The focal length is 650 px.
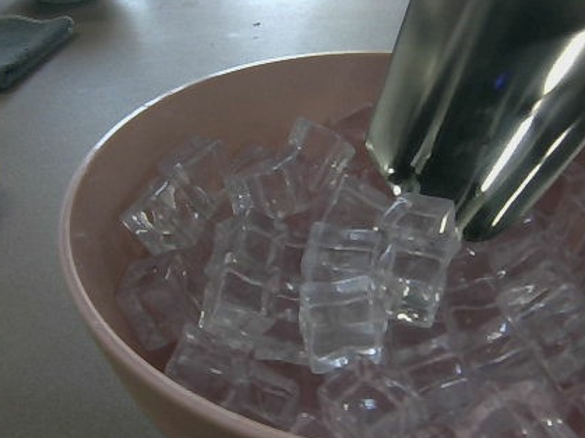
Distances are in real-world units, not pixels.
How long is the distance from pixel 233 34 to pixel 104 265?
39.3 centimetres

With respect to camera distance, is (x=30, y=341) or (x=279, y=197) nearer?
(x=279, y=197)

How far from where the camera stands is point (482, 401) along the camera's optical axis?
0.604ft

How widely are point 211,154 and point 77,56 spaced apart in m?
0.327

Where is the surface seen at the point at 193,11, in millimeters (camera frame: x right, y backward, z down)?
(-92, -604, -193)

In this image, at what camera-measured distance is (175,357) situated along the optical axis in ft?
0.620

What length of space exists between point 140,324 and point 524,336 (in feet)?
0.392

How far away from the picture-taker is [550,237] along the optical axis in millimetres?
229

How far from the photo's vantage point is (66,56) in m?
0.521

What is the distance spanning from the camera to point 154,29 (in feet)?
1.864

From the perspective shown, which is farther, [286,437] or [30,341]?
[30,341]

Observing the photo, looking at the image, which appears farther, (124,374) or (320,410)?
(320,410)

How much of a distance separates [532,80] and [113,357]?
15.8 cm

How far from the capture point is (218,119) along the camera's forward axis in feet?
0.843

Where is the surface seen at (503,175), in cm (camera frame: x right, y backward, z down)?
(7.5, -23.0, -1.6)

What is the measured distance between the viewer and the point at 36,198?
36.2 centimetres

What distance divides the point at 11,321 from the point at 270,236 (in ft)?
0.430

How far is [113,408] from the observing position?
0.248 meters

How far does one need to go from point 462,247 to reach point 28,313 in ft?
0.622

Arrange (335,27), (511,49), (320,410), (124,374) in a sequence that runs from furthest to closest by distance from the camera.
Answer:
(335,27) > (511,49) > (320,410) > (124,374)

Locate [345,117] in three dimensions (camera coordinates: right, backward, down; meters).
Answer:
(0.023, -0.282, -0.044)

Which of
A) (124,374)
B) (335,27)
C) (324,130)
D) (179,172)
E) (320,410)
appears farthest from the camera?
(335,27)

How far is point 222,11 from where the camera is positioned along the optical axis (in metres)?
0.603
